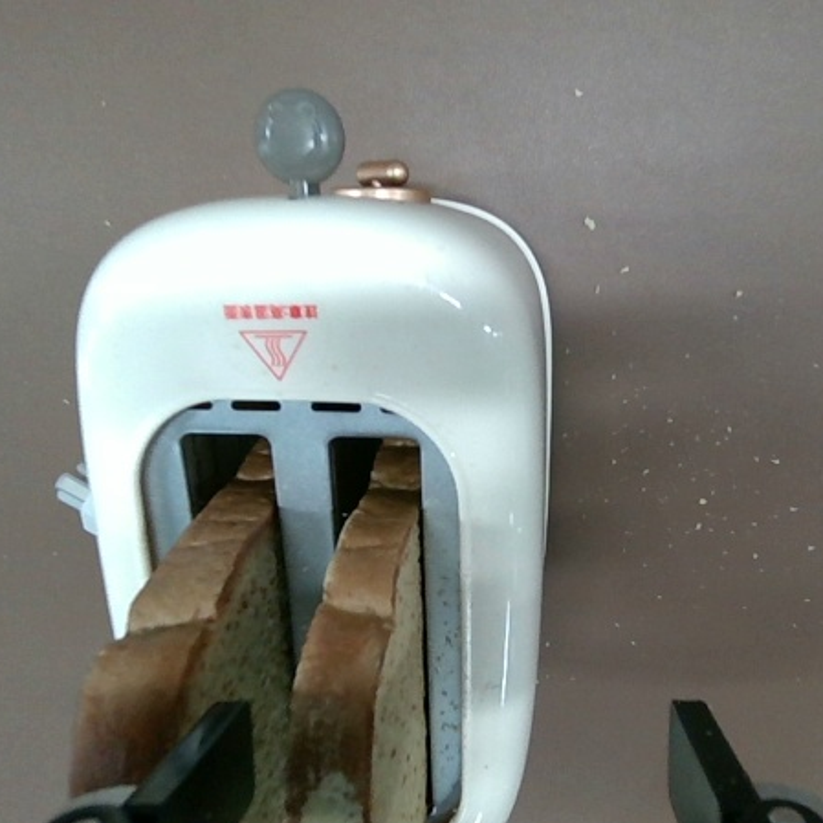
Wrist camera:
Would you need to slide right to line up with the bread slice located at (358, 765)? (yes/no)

no

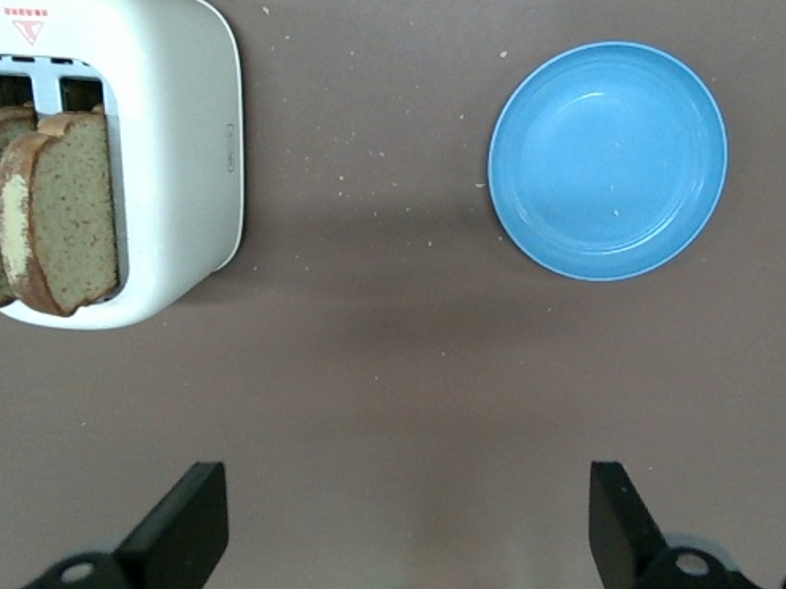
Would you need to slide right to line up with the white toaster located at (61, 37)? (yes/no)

no

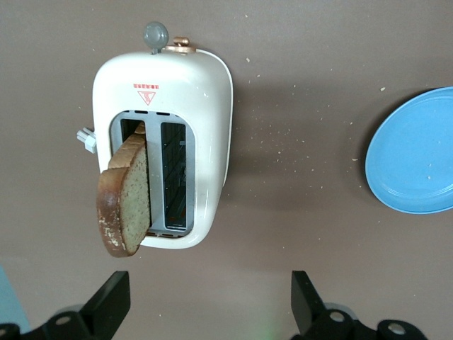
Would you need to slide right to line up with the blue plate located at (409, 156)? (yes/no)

yes

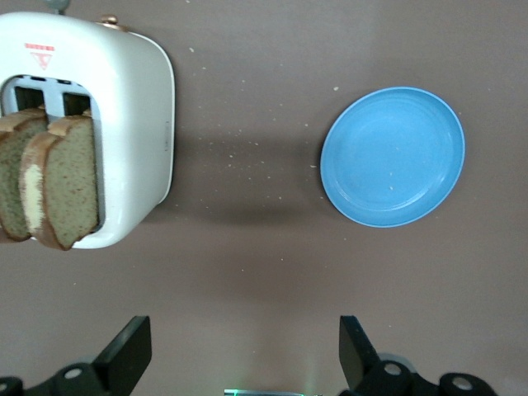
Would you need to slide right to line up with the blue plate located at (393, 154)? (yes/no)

yes

